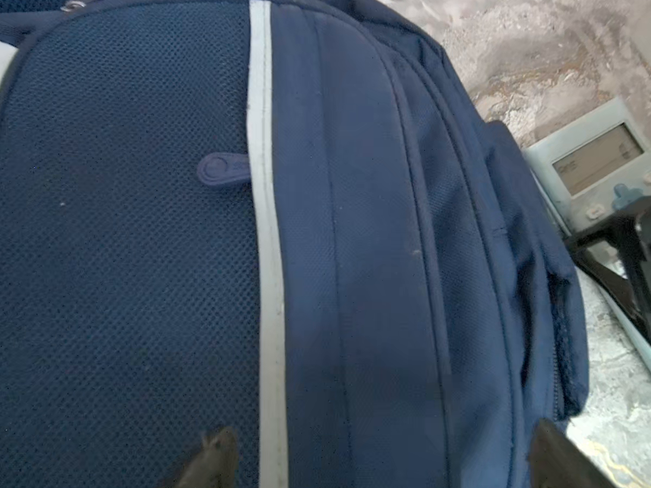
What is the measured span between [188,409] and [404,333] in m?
0.072

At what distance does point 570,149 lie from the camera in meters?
0.226

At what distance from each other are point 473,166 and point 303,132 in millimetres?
74

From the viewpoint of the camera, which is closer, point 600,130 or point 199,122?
point 199,122

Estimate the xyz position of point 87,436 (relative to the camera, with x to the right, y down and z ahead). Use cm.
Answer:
(-7.1, 5.5, 12.6)

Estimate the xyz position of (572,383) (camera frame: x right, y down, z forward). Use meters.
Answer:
(0.115, 0.061, 0.155)

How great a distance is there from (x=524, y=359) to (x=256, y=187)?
12.3 cm

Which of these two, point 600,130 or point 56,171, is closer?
point 56,171

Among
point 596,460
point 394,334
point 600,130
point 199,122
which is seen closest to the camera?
point 394,334

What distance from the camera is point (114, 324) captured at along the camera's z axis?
0.440ft

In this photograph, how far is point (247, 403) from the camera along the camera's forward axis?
122 millimetres

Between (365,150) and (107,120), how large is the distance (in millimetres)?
101

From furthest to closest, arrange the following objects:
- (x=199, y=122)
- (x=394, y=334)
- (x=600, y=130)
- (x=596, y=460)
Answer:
(x=600, y=130) → (x=596, y=460) → (x=199, y=122) → (x=394, y=334)

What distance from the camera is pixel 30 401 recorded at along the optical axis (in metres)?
0.130

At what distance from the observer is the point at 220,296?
13.1 centimetres

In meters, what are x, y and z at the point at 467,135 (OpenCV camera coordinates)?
(0.065, -0.046, 0.157)

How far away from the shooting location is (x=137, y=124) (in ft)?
0.505

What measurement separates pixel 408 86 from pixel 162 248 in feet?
0.374

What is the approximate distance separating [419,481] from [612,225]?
5.00 inches

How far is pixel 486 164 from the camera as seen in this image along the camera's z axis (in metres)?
0.159

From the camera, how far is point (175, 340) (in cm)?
13.0

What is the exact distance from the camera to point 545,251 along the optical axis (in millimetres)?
158

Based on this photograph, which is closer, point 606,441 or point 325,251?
point 325,251
